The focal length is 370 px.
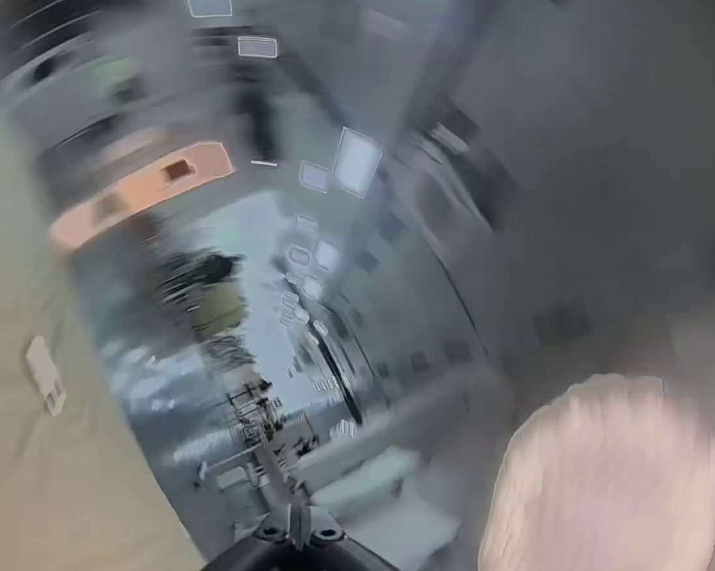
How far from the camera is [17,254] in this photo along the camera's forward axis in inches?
28.63

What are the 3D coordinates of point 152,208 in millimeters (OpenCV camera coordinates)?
(-4054, -1720, 6688)

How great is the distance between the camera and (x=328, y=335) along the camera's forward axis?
7.93 metres

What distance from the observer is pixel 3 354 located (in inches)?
19.17

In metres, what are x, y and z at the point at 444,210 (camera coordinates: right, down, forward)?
(0.880, -0.766, 3.680)

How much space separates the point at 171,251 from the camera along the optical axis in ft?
22.07

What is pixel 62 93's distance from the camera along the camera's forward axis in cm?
186.3

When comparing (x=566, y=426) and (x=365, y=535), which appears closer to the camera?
(x=566, y=426)

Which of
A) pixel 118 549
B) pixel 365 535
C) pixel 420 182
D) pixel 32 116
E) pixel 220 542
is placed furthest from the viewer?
pixel 420 182

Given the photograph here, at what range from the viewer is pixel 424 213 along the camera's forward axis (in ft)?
13.06

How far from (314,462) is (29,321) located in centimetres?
586.2

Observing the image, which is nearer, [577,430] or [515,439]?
[577,430]

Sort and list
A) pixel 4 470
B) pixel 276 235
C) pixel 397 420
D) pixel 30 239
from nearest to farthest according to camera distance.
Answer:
1. pixel 4 470
2. pixel 30 239
3. pixel 397 420
4. pixel 276 235

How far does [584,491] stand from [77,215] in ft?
15.89

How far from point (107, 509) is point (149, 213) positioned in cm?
734.6

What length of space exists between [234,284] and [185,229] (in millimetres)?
1522

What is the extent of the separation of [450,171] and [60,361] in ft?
11.41

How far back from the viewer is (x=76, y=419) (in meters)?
0.66

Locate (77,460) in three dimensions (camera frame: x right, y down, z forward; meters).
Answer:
(-0.604, 0.362, 0.575)

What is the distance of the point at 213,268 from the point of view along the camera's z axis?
7.05m

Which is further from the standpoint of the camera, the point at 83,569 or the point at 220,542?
the point at 220,542

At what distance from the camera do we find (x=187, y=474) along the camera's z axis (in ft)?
8.98

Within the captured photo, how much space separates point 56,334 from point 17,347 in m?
0.25
